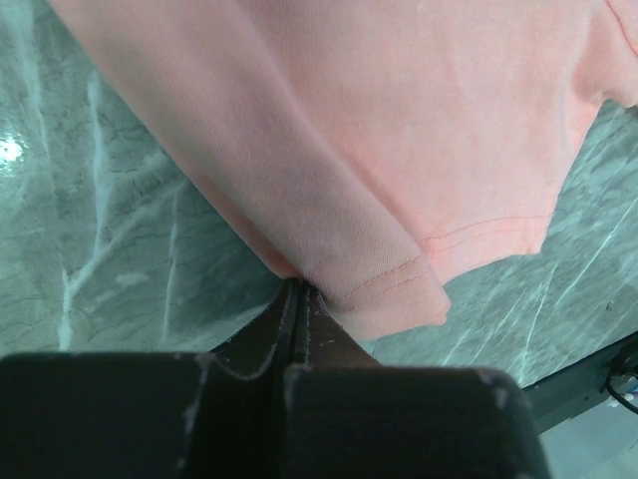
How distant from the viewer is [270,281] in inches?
5.78

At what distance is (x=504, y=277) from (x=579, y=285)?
91mm

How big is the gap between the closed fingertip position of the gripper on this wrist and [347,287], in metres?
0.018

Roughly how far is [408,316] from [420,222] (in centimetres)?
4.0

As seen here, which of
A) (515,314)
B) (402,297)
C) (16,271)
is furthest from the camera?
(515,314)

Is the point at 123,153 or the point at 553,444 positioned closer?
the point at 123,153

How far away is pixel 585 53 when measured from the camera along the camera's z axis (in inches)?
5.68

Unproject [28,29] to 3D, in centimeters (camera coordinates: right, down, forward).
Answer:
(-6.0, -4.4, 8.1)

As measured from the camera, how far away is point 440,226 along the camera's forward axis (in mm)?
163

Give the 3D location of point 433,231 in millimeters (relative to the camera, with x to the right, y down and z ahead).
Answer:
(48, -5, 162)

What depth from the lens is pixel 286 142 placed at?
0.115 meters

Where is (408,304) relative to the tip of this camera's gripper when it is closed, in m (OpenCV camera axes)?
(0.043, 0.008, 0.009)

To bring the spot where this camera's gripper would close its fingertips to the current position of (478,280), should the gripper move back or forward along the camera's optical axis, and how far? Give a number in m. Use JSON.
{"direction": "forward", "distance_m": 0.058}

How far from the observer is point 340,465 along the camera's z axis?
29 millimetres

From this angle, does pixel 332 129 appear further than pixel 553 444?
No

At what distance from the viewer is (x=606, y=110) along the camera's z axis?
17.3 cm

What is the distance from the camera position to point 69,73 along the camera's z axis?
0.287ft

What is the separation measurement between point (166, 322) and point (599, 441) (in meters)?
0.748

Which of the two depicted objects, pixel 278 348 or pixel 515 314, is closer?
pixel 278 348

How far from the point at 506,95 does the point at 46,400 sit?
0.519 ft

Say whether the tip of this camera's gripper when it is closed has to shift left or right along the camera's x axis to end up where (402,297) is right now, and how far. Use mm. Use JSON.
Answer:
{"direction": "right", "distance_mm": 40}

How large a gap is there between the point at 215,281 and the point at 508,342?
219 mm

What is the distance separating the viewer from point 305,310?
0.358ft

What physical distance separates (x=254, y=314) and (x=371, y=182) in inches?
2.66

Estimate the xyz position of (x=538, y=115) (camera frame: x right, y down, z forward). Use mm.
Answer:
(87, -50, 152)

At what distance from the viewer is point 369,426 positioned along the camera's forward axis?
30 mm

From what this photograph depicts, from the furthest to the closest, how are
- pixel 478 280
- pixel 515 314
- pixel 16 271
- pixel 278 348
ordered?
pixel 515 314 > pixel 478 280 > pixel 16 271 > pixel 278 348
